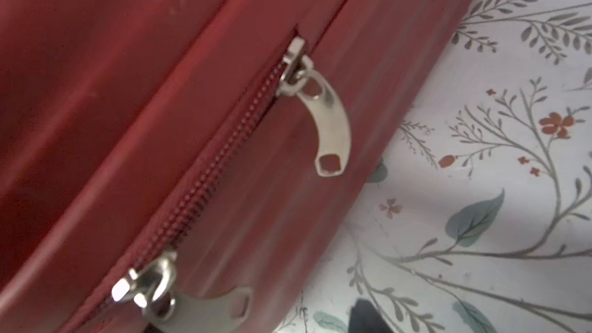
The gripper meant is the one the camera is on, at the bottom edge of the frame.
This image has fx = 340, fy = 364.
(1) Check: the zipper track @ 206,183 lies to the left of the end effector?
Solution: Yes.
